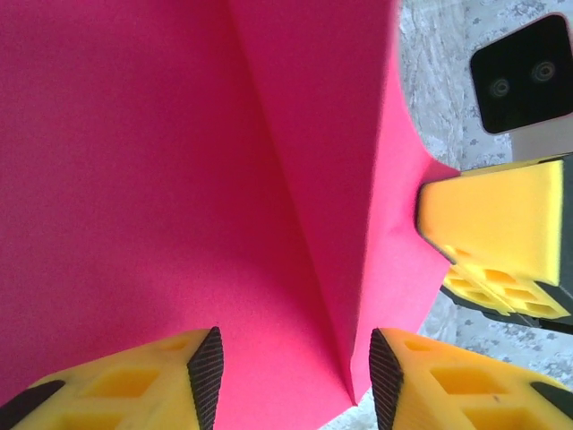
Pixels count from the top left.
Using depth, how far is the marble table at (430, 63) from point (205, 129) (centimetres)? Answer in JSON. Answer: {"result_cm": 38.3}
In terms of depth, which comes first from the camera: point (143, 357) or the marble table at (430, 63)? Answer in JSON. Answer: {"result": "point (143, 357)"}
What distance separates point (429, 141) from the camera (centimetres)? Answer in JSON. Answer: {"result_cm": 42.6}
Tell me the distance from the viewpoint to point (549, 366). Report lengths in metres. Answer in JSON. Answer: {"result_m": 0.575}
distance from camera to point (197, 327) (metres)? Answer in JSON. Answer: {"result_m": 0.125}
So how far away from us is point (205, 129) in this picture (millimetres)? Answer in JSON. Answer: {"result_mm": 127}
